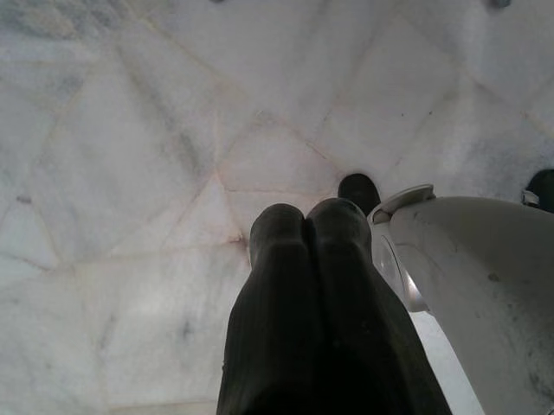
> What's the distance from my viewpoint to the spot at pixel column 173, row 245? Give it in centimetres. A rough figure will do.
about 66 cm
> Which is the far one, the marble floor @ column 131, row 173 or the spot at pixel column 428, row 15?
the marble floor @ column 131, row 173
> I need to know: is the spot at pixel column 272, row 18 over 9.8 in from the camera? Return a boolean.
true
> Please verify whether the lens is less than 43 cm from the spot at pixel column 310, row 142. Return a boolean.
false
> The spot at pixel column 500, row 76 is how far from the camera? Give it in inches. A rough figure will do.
about 22 in
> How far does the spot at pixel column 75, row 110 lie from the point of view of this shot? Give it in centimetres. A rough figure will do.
about 65 cm
